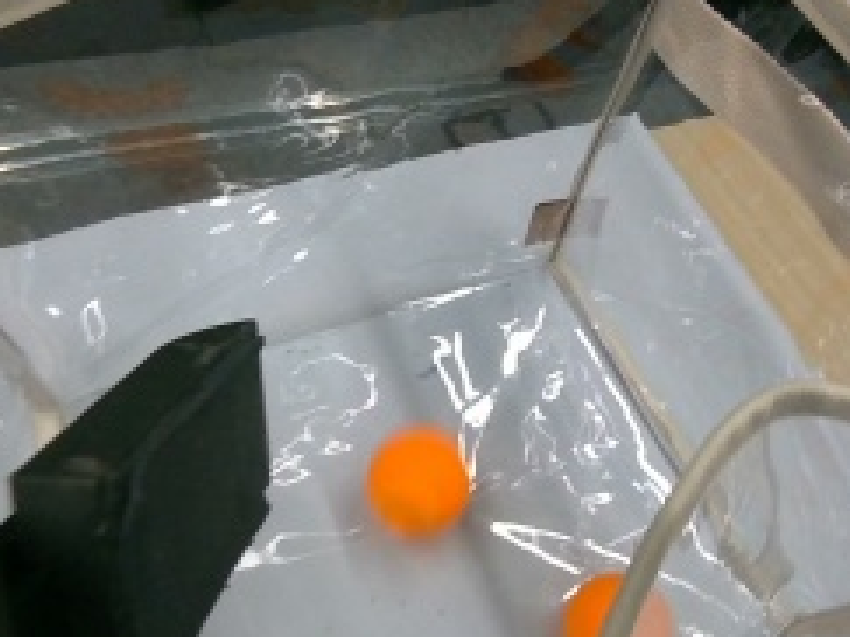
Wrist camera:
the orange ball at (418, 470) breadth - 40 mm
